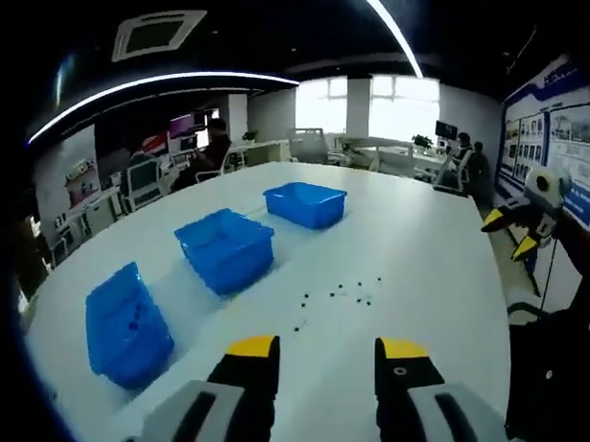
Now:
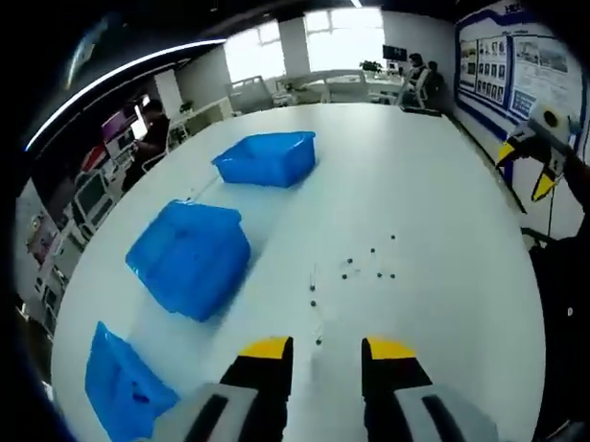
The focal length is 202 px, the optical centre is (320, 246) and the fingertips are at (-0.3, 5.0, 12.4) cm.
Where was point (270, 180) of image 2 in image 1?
[302, 220]
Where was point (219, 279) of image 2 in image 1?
[243, 269]
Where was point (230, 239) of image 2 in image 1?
[261, 245]
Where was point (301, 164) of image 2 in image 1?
[331, 214]
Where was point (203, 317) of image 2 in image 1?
[220, 292]
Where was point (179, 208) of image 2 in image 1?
[230, 215]
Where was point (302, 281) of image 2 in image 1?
[301, 291]
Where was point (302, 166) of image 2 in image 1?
[331, 216]
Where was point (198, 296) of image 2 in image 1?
[225, 273]
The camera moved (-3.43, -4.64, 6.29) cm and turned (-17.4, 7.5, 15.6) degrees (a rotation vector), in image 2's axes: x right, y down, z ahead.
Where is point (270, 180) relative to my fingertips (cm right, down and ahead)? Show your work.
Same point in image 1: (302, 220)
Lens distortion: too large to triangulate
Estimated depth ≈ 29.8 cm
Right of the camera ≈ -8.0 cm
Down from the camera ≈ -10.3 cm
Offset = (right, down, depth) - fingertips = (-8.0, -10.3, 29.8) - (-0.3, 5.0, 12.4) = (-7.7, -15.3, 17.4) cm
Would closing now pinch that exact spot? no
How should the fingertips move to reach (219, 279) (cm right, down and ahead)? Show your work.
Same point in image 1: (243, 269)
Lens distortion: small
Without the rotation = (243, 269) rotated by (17.4, -7.5, -15.6) degrees = (213, 232)
Shift in y = 232 - 279 = -47 px
Pixels from centre = 232 - 246 = -14 px
Depth = (focal length * move down - pixels from centre * move ahead) / shift = (202 * (-4.64) - (-14) * 6.29) / (-47) = (-937.28 - (-88.06)) / (-47) = -849.22 / (-47) = 18.1 cm
Right of the camera ≈ -10.1 cm
Down from the camera ≈ 3.3 cm
Offset = (right, down, depth) - fingertips = (-10.1, 3.3, 18.1) - (-0.3, 5.0, 12.4) = (-9.8, -1.7, 5.7) cm
Would closing now pinch that exact spot? no
